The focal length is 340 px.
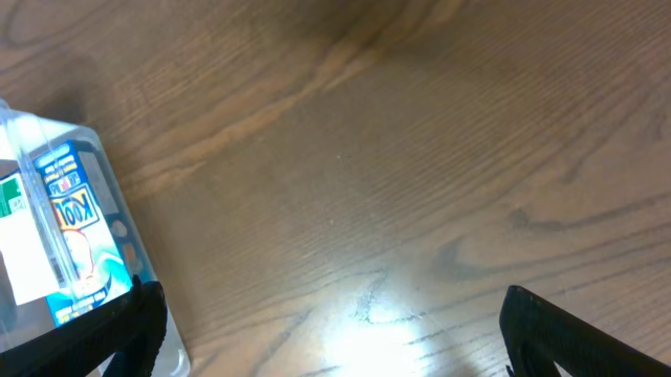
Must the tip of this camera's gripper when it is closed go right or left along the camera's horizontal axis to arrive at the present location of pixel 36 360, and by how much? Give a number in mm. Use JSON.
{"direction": "left", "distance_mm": 53}

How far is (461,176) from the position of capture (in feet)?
1.012

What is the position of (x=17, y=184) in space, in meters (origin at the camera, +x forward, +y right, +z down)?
(0.328, -0.306, -0.002)

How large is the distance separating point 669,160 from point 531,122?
11.2cm

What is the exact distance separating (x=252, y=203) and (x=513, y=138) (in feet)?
0.827

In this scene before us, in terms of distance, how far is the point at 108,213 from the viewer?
34.2 cm

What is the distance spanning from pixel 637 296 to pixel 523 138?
6.47 inches

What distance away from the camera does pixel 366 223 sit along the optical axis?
32.5 centimetres

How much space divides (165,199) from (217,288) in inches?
4.31

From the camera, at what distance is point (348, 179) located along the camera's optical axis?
12.84 inches

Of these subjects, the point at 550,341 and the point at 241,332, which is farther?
the point at 241,332

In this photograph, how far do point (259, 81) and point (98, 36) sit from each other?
19.6cm

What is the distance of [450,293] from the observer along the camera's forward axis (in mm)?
313

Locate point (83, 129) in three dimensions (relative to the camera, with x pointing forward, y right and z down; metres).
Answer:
(0.361, -0.267, -0.062)

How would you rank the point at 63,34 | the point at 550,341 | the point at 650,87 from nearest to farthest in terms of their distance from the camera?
the point at 550,341 → the point at 650,87 → the point at 63,34

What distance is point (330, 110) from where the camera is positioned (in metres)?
0.327

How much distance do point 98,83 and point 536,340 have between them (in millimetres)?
448

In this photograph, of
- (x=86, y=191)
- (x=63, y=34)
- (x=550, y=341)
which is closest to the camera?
(x=550, y=341)

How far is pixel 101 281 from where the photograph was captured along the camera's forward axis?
1.109 ft

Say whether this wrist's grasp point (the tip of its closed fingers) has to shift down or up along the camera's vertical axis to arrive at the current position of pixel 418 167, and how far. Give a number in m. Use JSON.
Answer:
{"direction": "up", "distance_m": 0.053}

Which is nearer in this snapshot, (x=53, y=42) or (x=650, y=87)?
(x=650, y=87)

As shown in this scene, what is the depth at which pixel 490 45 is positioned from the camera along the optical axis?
30.0 cm

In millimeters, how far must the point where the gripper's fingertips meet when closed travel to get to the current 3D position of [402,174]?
236

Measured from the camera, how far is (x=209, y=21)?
0.345 m

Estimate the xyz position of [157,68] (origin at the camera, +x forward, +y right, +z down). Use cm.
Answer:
(35.7, -18.4, -12.5)

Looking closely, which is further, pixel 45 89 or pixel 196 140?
pixel 45 89

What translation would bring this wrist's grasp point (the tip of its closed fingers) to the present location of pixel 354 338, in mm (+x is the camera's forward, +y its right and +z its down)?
(235, 22, 113)
